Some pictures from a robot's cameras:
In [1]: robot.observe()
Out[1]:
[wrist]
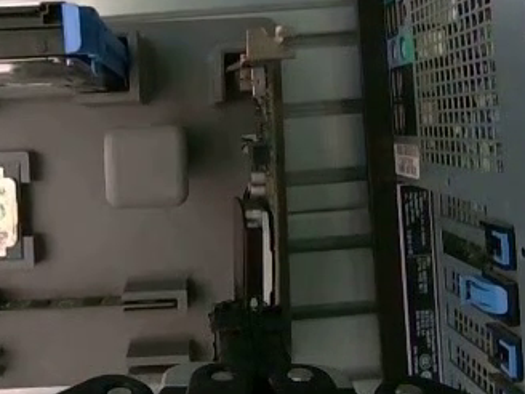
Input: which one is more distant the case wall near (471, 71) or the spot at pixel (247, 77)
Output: spot at pixel (247, 77)
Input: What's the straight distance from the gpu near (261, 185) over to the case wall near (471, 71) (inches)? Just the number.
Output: 4.1
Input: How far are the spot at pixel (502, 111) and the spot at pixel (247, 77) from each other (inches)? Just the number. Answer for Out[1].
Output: 4.7
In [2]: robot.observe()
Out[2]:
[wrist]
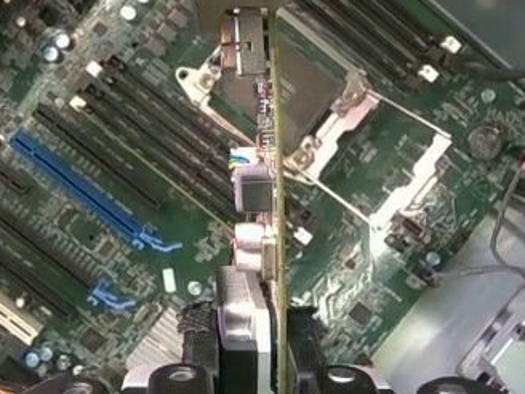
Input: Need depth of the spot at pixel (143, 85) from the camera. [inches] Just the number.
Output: 13.8
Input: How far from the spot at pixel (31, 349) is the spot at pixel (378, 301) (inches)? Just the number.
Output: 8.0
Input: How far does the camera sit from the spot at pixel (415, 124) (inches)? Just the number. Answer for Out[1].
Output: 12.7
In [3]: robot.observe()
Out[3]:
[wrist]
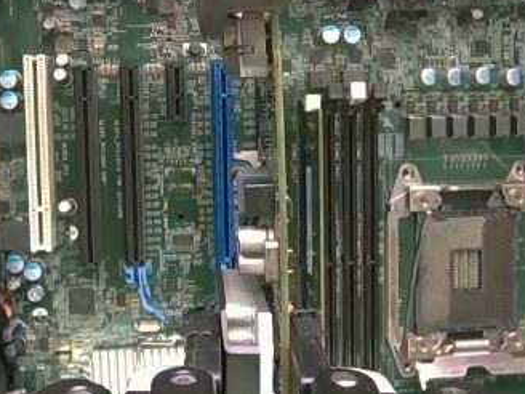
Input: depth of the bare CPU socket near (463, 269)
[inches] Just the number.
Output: 12.3
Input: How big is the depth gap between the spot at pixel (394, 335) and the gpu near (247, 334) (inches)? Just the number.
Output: 6.8
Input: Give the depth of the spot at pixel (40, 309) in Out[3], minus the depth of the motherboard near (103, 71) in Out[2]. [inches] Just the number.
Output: -1.9
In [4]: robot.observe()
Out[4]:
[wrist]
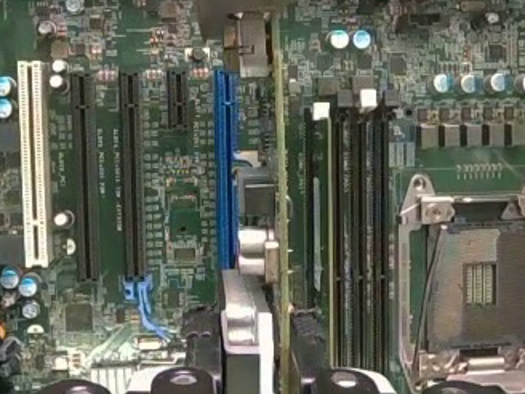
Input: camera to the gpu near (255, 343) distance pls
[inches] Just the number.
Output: 5.4
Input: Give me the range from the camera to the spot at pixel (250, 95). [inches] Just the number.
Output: 10.7
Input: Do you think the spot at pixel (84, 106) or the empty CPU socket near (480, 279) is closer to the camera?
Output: spot at pixel (84, 106)
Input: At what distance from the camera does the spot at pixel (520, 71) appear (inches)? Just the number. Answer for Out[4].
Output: 11.5
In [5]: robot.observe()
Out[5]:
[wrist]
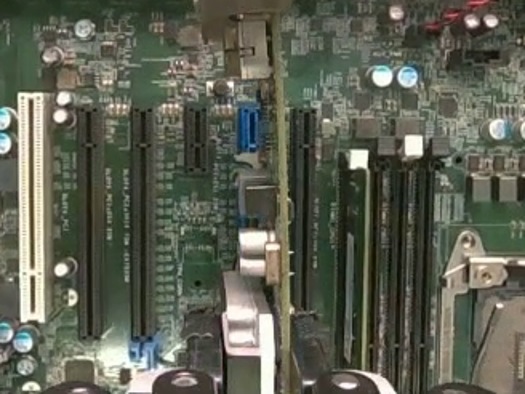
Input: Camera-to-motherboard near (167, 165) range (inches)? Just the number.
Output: 9.5
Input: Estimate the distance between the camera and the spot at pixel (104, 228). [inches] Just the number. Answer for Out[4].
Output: 10.7
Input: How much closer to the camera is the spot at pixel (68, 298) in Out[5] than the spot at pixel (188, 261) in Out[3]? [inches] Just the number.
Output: 1.9
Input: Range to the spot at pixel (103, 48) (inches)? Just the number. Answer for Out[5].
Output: 9.2
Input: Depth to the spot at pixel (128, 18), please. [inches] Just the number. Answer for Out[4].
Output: 10.3
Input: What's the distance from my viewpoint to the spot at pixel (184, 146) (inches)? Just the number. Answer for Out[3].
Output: 11.2
